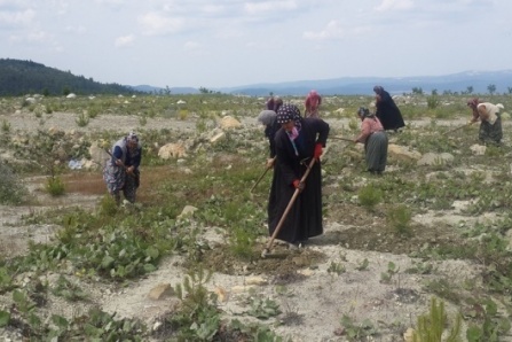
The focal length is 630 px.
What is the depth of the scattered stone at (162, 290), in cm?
507.0
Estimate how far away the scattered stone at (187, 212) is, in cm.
780.9
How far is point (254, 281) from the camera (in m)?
5.395
